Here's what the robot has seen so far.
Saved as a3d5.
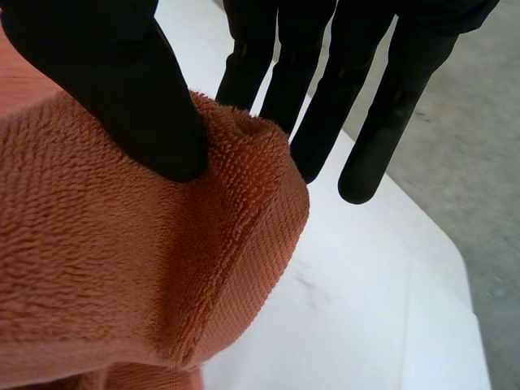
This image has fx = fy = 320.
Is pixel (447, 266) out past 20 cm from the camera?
yep

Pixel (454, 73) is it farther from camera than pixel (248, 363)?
yep

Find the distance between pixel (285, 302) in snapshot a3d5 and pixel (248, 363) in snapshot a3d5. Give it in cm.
6 cm

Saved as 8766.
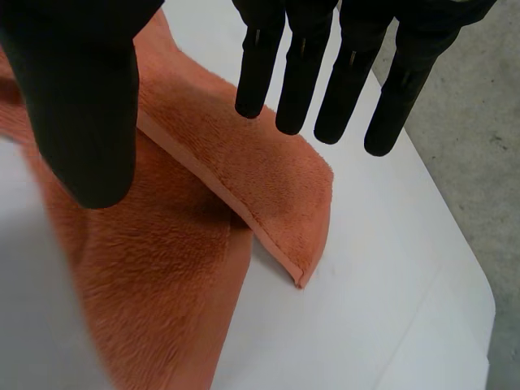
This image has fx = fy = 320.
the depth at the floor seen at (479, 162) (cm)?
50 cm

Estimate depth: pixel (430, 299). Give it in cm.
36 cm

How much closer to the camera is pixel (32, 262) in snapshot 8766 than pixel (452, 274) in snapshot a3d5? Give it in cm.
33 cm

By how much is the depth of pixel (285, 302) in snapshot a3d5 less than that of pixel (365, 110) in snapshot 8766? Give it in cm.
23 cm

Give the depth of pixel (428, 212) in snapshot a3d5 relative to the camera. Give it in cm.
58 cm

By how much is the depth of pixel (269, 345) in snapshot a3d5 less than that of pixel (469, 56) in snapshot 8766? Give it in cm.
27 cm

